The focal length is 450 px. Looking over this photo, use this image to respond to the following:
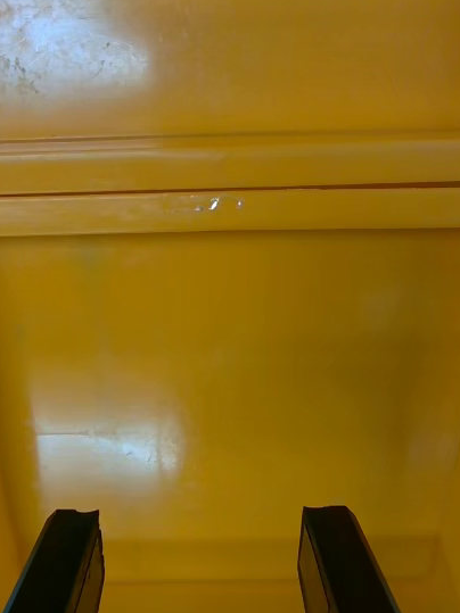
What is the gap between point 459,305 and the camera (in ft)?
0.841

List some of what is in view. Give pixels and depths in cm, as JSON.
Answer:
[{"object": "bare yellow bin", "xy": [219, 334], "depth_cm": 25.7}]

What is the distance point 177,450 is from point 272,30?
0.239m

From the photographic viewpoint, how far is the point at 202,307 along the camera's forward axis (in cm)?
25.1

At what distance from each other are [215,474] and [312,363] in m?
0.100

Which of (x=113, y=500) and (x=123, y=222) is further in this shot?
(x=113, y=500)

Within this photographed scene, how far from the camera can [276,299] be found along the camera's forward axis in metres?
0.251

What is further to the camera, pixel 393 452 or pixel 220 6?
pixel 393 452

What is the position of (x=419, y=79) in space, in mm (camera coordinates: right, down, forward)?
(90, -108, 217)

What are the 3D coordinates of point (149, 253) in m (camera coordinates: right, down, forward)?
(-0.043, -0.029, 0.240)

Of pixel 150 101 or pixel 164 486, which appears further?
pixel 164 486

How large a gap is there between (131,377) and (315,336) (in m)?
0.111

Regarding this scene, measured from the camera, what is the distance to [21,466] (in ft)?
0.936

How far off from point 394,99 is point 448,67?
0.027 metres

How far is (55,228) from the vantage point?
17.1cm

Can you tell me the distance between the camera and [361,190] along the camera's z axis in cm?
17.1

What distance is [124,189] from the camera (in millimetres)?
167

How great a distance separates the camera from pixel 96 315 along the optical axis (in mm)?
251
